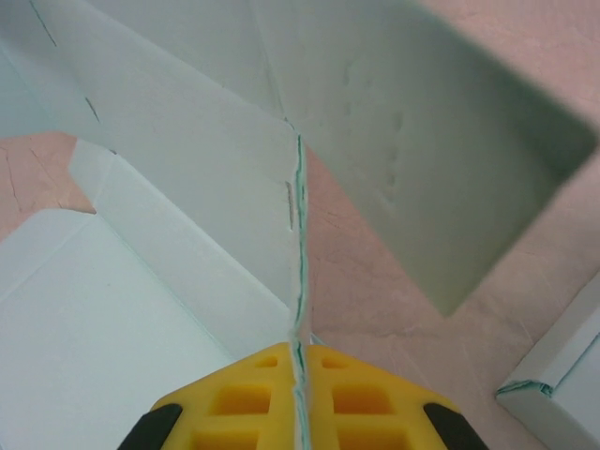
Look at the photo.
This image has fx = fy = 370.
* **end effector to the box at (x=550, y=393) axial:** 0.03 meters
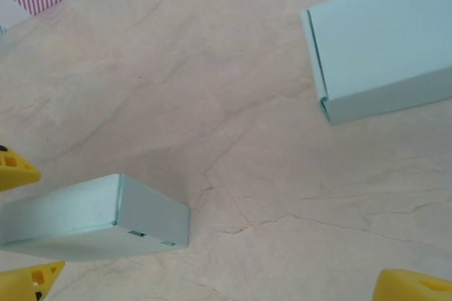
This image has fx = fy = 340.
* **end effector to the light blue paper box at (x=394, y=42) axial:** 0.20 meters
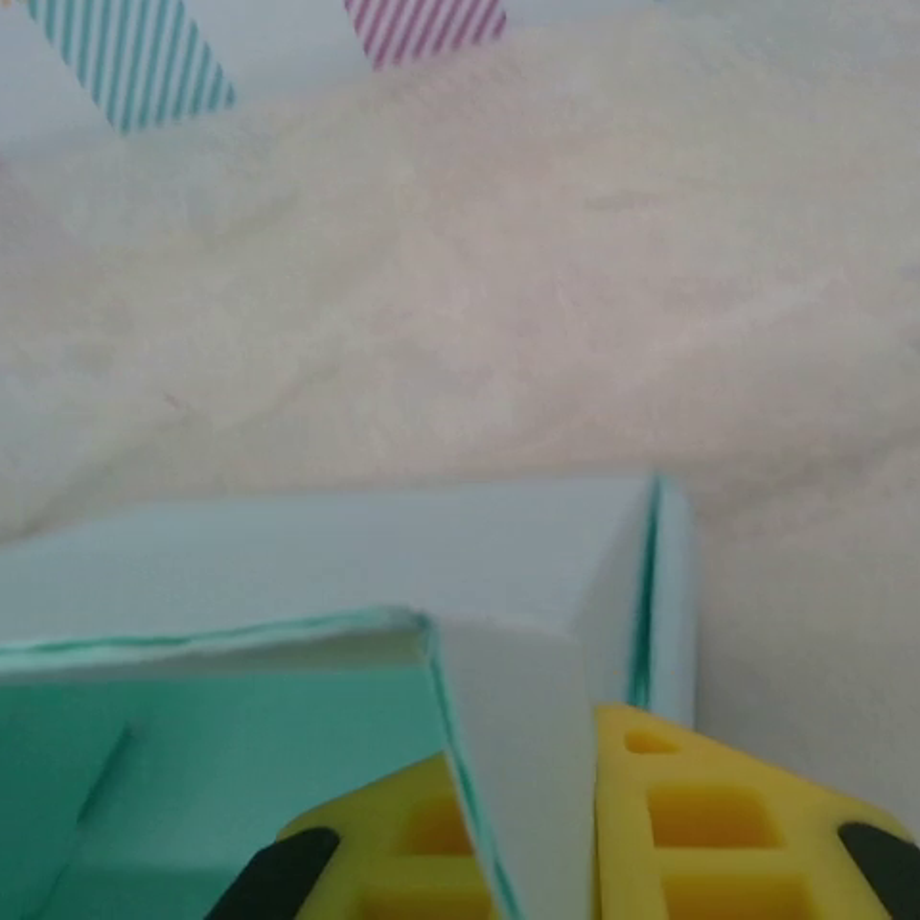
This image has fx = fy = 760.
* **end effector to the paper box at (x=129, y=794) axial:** 0.07 meters
